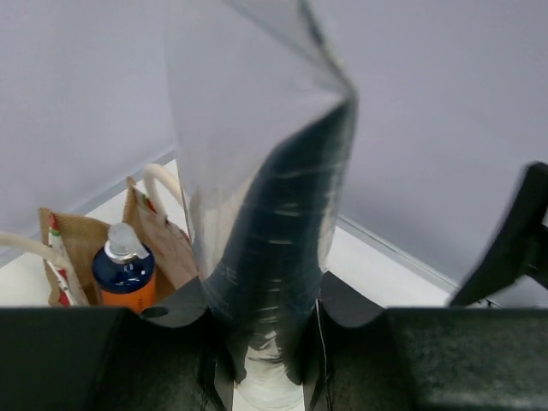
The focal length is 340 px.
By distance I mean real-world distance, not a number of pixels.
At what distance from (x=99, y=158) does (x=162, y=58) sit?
17.9 centimetres

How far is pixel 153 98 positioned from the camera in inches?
21.04

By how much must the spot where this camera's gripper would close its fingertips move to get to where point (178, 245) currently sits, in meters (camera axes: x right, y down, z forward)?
(-0.094, 0.017, 0.183)

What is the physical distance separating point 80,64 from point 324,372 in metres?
0.454

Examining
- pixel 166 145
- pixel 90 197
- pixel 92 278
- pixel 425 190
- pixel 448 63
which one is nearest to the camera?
pixel 92 278

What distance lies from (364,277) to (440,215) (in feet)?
0.621

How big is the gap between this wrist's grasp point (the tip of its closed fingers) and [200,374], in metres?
0.090

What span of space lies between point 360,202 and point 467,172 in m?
0.196

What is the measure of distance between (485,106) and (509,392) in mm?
560

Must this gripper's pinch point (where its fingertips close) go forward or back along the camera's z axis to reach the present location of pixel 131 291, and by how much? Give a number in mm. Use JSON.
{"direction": "forward", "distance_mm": 153}

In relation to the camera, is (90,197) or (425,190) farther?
(425,190)

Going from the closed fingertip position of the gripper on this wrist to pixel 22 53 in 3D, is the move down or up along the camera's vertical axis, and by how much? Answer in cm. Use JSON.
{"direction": "up", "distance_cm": 17.6}

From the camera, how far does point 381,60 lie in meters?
0.517

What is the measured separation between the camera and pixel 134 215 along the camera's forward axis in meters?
0.339

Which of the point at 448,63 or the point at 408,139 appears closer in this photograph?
the point at 448,63

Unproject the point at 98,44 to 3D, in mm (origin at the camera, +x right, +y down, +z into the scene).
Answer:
(-214, -199, 400)

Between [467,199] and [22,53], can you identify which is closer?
[22,53]

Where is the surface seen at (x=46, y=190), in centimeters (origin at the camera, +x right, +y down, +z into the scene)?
(-30.8, -2.5, 44.5)

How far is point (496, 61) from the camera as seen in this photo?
1.468ft

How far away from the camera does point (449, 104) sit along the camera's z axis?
0.502 metres

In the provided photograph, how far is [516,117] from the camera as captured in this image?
469mm

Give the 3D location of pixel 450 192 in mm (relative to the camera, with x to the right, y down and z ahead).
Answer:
(302, -28, 570)

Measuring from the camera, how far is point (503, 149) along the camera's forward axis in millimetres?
498

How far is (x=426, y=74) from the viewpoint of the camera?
19.58 inches

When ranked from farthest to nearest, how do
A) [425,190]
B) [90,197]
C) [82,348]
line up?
[425,190], [90,197], [82,348]

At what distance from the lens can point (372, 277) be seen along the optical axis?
0.556 metres

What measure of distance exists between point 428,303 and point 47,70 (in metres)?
0.620
